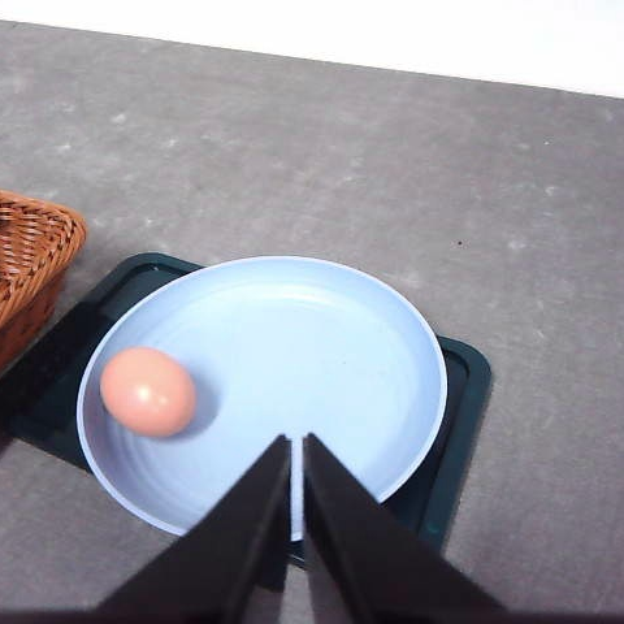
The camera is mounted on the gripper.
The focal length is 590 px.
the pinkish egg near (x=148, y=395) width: 5.3 cm
